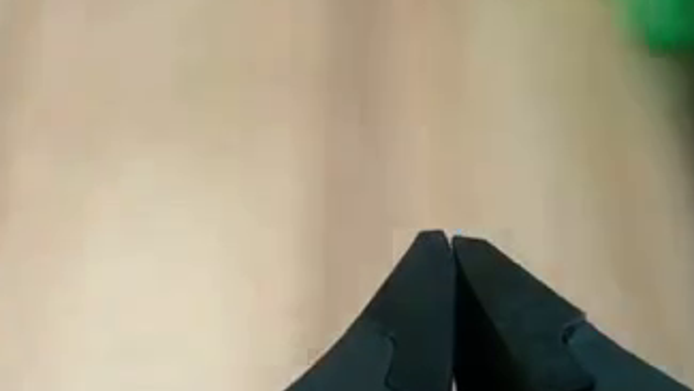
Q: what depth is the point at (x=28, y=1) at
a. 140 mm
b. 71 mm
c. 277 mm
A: c
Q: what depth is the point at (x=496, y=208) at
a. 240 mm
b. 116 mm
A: a
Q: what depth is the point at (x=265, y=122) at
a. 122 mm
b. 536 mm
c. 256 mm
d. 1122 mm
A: c
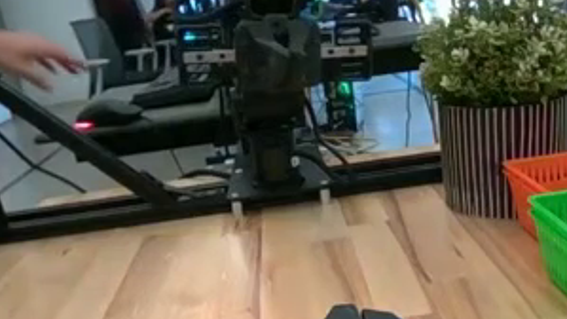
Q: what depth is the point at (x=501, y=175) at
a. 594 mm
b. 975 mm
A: a
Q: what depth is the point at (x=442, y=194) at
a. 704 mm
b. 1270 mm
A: a
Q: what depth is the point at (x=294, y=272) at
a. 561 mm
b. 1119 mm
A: a
